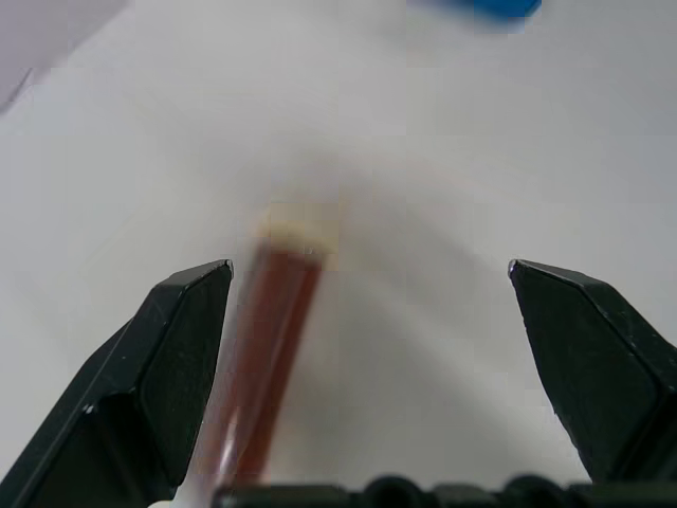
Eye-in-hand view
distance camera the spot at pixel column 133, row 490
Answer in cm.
6.3 cm.
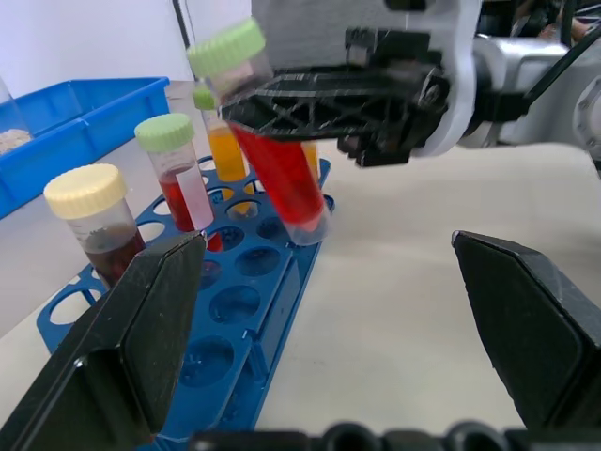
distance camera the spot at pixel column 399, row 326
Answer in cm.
22.7 cm.
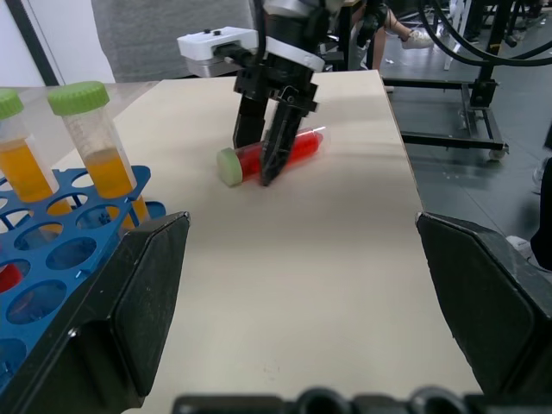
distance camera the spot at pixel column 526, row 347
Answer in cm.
6.1 cm.
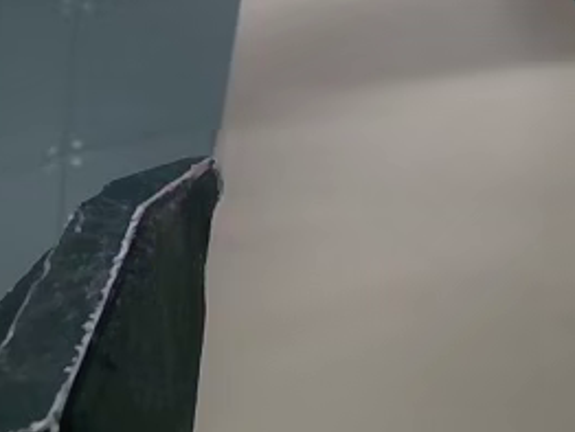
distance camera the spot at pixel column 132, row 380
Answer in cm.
7.3 cm.
